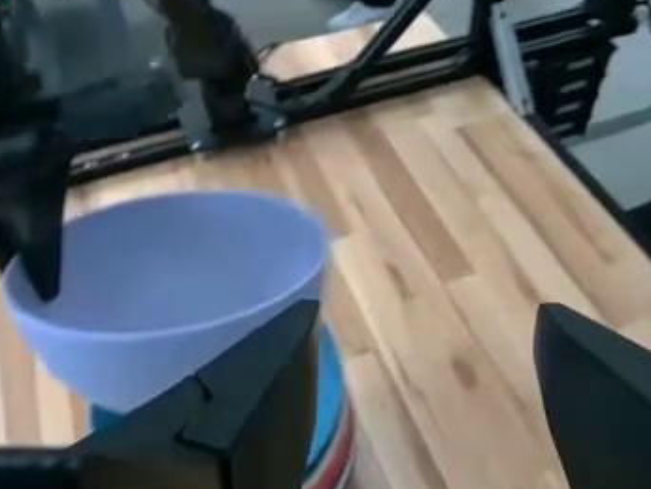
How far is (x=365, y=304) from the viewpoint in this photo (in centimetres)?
63.9

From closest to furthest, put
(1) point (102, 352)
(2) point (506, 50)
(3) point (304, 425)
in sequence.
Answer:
(3) point (304, 425) → (1) point (102, 352) → (2) point (506, 50)

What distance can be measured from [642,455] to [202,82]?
2.499 ft

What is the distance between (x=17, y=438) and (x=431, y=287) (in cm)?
41.2

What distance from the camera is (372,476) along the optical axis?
52.6 centimetres

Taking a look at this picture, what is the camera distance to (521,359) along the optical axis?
58.4 cm

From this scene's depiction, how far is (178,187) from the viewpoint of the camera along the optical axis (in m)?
0.767

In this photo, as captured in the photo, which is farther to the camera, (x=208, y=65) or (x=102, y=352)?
(x=208, y=65)

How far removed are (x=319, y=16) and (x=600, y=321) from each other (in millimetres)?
2297

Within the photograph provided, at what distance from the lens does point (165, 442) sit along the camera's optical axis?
0.063 meters

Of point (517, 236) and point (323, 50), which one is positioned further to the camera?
point (323, 50)

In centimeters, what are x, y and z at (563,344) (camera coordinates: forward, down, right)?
(8.8, 1.5, 3.5)

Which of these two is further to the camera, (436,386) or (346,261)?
(346,261)

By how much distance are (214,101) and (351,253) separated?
0.269m

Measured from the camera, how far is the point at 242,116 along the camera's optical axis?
798 millimetres

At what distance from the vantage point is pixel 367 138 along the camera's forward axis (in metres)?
0.804

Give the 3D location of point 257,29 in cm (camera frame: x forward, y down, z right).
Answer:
(257.1, -90.4, -28.0)

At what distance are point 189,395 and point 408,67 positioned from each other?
0.860 meters

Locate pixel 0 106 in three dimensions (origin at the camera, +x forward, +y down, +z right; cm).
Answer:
(30.6, -6.6, -15.5)

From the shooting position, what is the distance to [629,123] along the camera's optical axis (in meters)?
2.141

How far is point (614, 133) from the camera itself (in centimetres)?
211.6

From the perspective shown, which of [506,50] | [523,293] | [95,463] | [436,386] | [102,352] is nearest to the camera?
[95,463]

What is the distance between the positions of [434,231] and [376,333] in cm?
15.0
